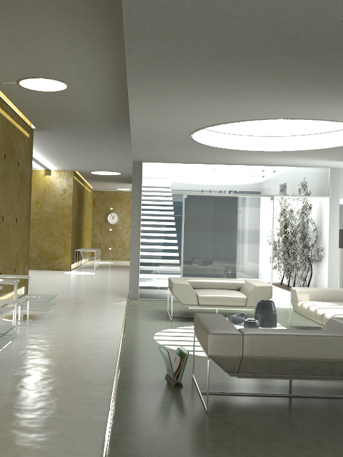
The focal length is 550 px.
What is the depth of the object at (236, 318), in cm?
669.0
